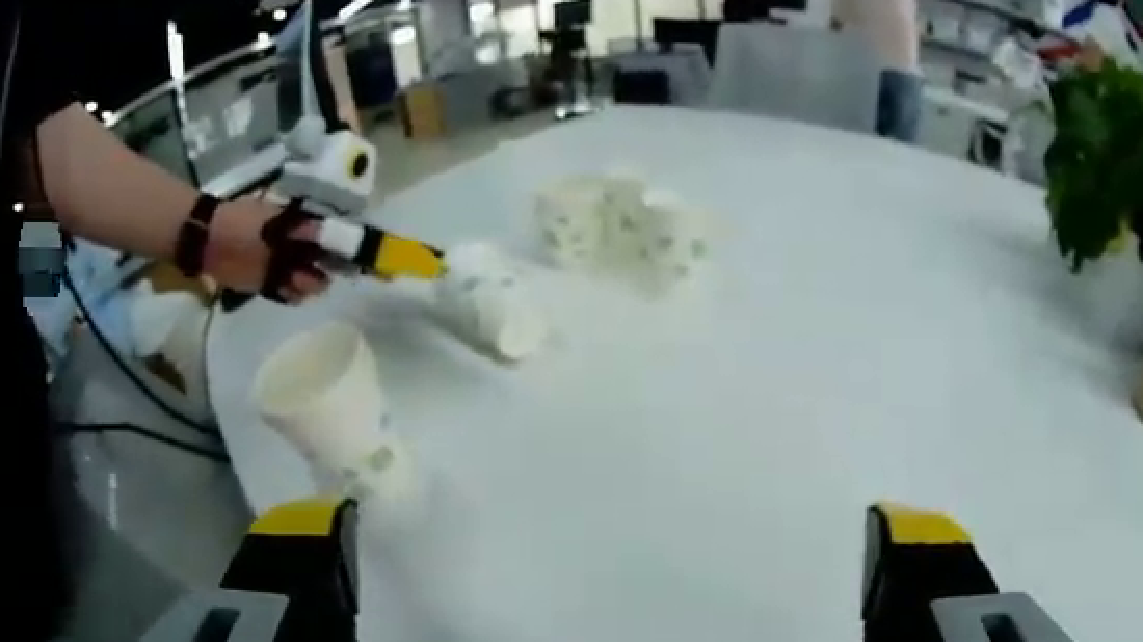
Would you say the paper cup at (x=568, y=208) is wider than 50 mm? Answer yes or no. Answer: yes
Depth to the paper cup at (x=568, y=208), please. Answer: 399 mm
